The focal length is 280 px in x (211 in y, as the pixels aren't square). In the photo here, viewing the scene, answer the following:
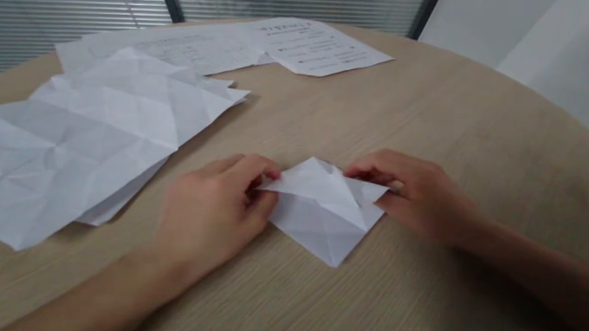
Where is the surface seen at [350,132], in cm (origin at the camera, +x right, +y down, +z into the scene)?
(7.2, -5.6, 34.7)

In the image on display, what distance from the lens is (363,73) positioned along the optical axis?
17.50 inches

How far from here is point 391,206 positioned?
0.239 m

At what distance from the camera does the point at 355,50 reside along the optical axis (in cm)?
50.0

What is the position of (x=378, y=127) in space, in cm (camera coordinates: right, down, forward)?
(11.2, -6.6, 35.7)

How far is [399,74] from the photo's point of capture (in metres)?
0.448

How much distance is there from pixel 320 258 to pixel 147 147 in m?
0.215

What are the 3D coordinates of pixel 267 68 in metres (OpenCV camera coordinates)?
(-0.044, -0.211, 0.437)

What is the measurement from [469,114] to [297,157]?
0.908 ft

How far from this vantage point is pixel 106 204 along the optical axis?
25.4cm

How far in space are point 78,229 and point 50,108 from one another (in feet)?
0.649

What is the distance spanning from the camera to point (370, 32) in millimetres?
588

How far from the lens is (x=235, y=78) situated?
1.347 feet

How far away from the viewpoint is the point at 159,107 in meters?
0.314

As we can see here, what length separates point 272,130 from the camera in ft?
1.113

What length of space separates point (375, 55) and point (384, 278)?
0.481m
